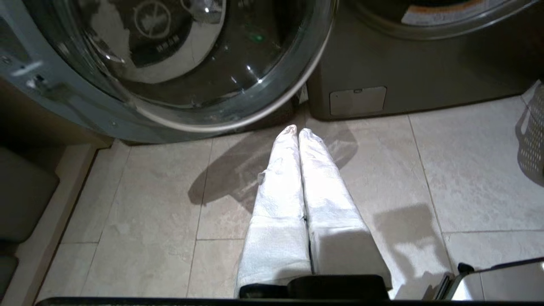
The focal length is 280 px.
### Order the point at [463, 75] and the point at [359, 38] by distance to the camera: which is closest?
The point at [359, 38].

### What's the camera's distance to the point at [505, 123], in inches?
32.2 inches.

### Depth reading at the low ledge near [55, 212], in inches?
37.1 inches.

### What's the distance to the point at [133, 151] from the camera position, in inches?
42.1 inches.

